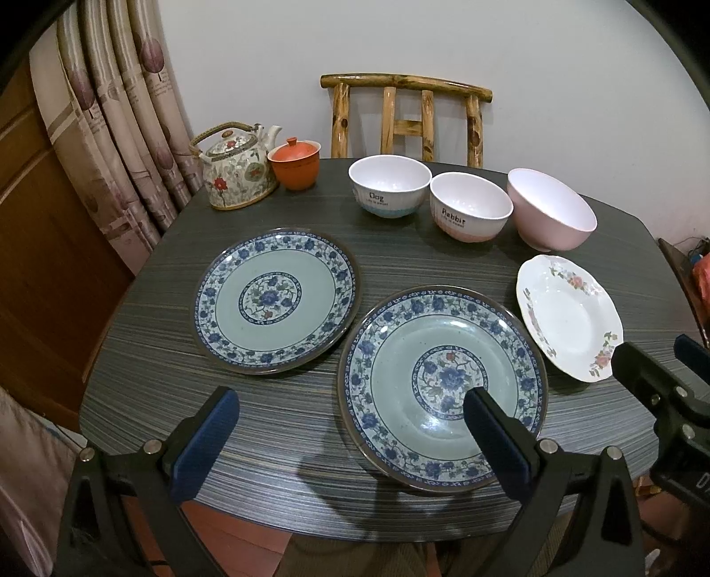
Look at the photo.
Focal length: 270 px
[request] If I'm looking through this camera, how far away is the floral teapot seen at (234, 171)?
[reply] Around 0.371 m
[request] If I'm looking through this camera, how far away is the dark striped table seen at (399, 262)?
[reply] Around 0.327 m
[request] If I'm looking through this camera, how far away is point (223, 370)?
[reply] Around 0.254 m
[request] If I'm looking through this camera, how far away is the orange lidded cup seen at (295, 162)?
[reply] Around 0.375 m
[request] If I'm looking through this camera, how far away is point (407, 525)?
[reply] Around 0.166 m
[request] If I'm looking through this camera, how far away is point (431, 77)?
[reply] Around 0.456 m
